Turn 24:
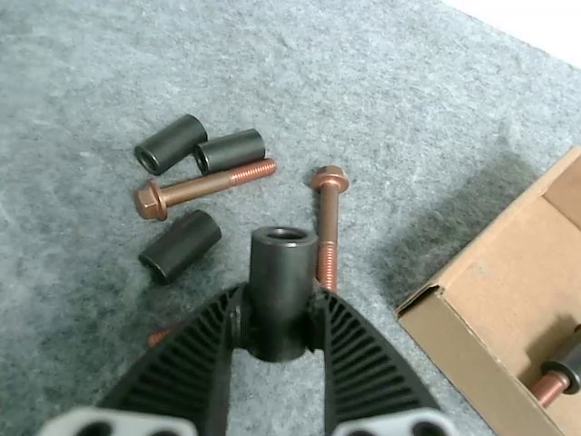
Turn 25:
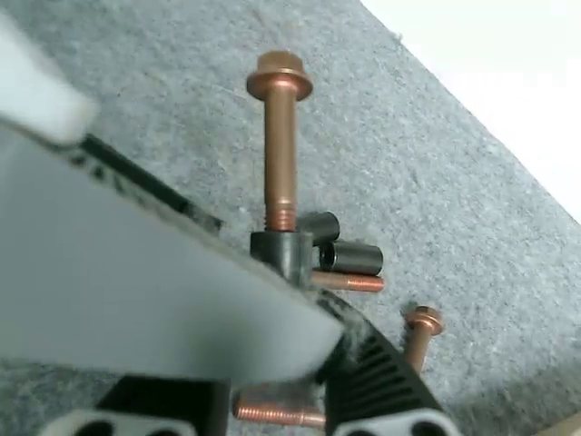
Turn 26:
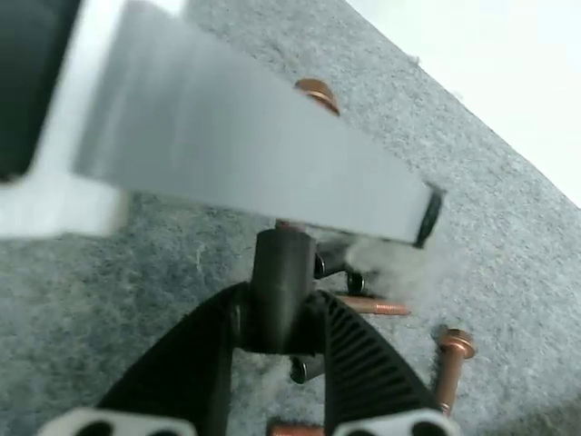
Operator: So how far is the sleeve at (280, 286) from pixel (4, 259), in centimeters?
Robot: 13.4 cm
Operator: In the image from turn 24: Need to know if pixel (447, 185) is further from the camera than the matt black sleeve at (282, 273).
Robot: yes
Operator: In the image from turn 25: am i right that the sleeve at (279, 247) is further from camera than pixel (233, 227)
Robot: no
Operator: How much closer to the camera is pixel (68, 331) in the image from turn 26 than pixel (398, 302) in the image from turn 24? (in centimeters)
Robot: 3.5 cm
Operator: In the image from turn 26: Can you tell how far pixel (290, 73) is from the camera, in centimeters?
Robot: 34.5 cm
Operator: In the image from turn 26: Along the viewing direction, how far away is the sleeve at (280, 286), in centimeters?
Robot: 10.7 cm
